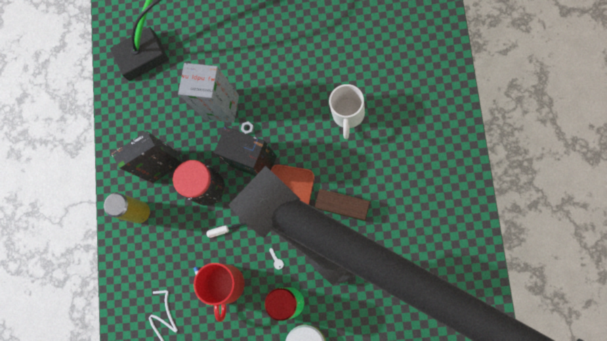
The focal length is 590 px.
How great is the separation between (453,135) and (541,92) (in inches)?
38.51

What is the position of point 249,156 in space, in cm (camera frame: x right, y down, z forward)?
(-11.1, -2.9, 122.9)

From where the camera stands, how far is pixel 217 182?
4.308 ft

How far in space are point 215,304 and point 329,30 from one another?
685 mm

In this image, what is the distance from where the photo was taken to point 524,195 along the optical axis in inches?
81.83

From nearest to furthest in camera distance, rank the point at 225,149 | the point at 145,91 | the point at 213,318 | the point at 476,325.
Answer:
1. the point at 476,325
2. the point at 225,149
3. the point at 213,318
4. the point at 145,91

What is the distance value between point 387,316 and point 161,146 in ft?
1.99

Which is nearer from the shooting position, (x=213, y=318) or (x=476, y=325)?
(x=476, y=325)

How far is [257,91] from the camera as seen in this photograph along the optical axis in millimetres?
1415

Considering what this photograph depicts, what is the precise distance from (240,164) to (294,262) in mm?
256

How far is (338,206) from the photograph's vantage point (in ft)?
4.29

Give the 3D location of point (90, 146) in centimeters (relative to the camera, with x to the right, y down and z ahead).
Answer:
(-83.2, -9.4, 232.1)

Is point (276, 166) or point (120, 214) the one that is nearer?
point (120, 214)

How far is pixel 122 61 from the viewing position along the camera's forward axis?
1424 millimetres

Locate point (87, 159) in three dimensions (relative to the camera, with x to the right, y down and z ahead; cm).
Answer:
(-84.0, -4.3, 231.2)

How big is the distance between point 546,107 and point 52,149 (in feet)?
6.15

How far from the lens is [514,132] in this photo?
212.4 centimetres

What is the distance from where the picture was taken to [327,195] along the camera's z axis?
4.314 feet

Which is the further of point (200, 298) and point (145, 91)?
point (145, 91)

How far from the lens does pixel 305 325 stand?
127.0 centimetres

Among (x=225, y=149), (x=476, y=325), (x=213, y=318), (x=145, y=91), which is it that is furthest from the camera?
(x=145, y=91)

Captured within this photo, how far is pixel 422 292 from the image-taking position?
2.506ft

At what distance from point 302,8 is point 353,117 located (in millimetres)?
333
